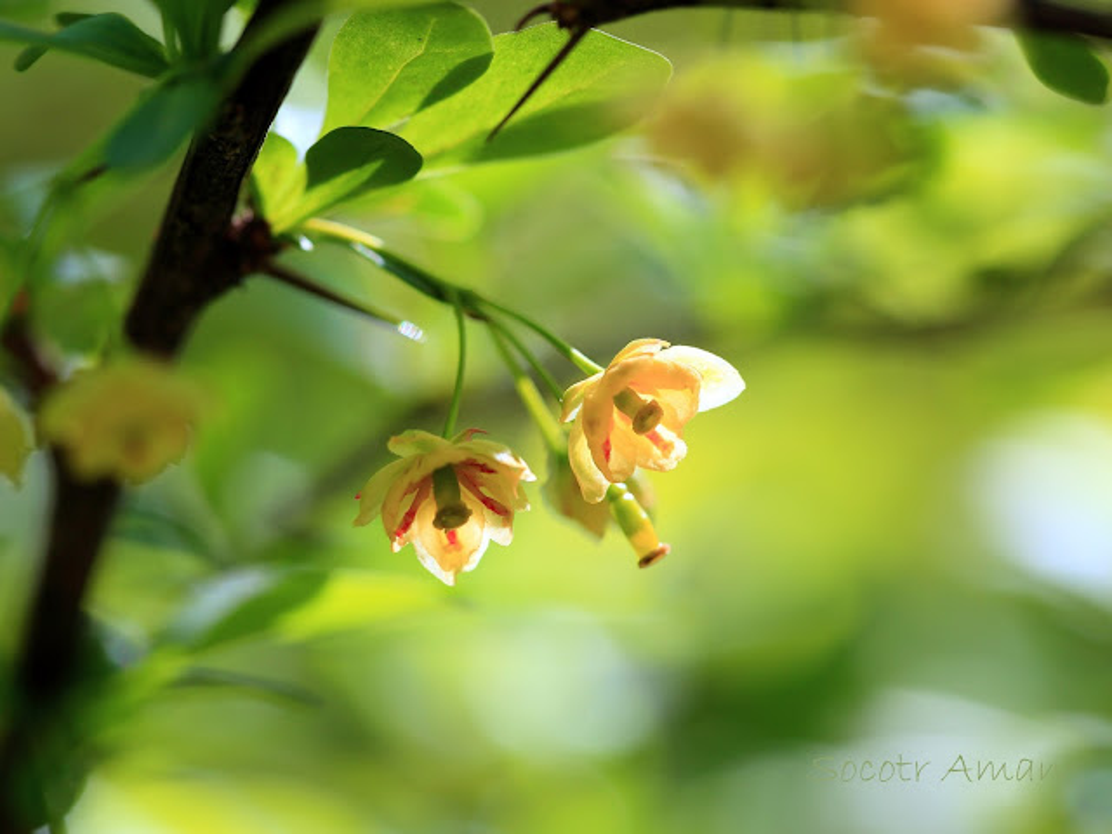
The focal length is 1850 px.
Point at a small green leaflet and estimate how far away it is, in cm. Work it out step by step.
Pixel: (555, 105)
Opposite edges: (409, 139), (666, 59)
Size in pixels = sqrt((666 - 409)^2 + (139 - 59)^2) = 269 px
Physical size ≈ 1.4 cm
Distance = focal length * physical size / size in pixels = 1850 * 1.4 / 269 = 9.6 cm
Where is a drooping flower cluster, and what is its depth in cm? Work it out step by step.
Pixel: (581, 475)
Opposite edges: (355, 523), (744, 384)
Size in pixels = sqrt((744 - 355)^2 + (523 - 384)^2) = 413 px
Physical size ≈ 2.1 cm
Distance = focal length * physical size / size in pixels = 1850 * 2.1 / 413 = 9.4 cm
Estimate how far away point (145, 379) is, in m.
0.090
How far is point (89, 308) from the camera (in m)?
0.114
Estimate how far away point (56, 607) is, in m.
0.108
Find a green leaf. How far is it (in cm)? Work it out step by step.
Pixel: (294, 603)
Opposite edges: (162, 635), (436, 589)
Size in pixels = sqrt((436 - 162)^2 + (635 - 589)^2) = 278 px
Physical size ≈ 1.6 cm
Distance = focal length * physical size / size in pixels = 1850 * 1.6 / 278 = 10.6 cm
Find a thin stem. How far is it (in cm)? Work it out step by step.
Pixel: (440, 284)
Opposite edges: (308, 221), (600, 367)
Size in pixels = sqrt((600 - 308)^2 + (367 - 221)^2) = 326 px
Physical size ≈ 1.6 cm
Distance = focal length * physical size / size in pixels = 1850 * 1.6 / 326 = 9.1 cm
